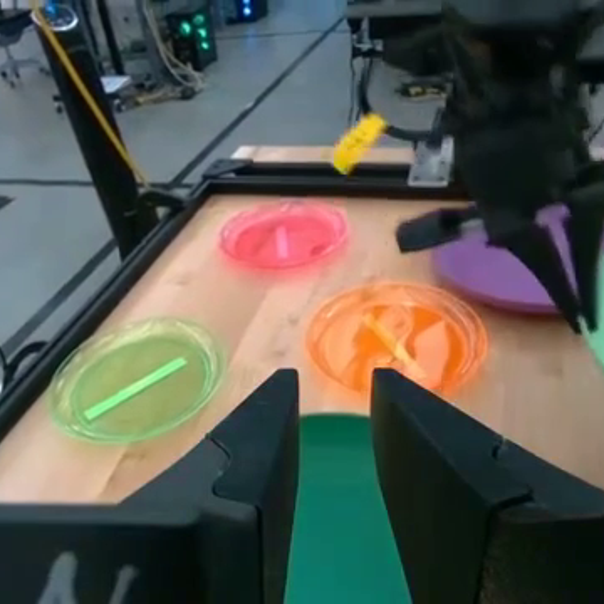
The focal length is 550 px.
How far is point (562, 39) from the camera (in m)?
0.269
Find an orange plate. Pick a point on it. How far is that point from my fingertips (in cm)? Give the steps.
Where the fingertips would meet: at (334, 403), depth ≈ 11.0 cm
Orange plate: at (398, 326), depth ≈ 51.6 cm
Forward = object depth - fingertip depth = 51.6 - 11.0 = 40.6 cm
Right of the fingertips ≈ 9.8 cm
Down from the fingertips ≈ -0.2 cm
Straight-line distance = √(forward² + right² + down²) = √(40.6² + 9.8² + (-0.2)²) = 41.8 cm
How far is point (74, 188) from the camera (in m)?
3.279
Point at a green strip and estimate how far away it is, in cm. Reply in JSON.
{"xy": [177, 363], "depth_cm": 51.1}
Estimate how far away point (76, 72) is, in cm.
133.4
